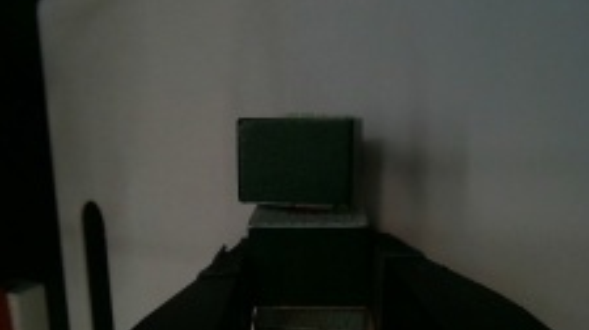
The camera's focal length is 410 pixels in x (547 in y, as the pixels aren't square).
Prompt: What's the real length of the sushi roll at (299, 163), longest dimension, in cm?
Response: Approximately 3.7 centimeters.

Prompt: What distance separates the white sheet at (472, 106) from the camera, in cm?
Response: The white sheet at (472, 106) sits about 15.5 centimeters away.

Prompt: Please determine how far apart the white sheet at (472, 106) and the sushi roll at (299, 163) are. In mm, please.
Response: approx 76 millimeters

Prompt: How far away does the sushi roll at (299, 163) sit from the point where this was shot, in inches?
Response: Roughly 4.9 inches from the viewpoint.

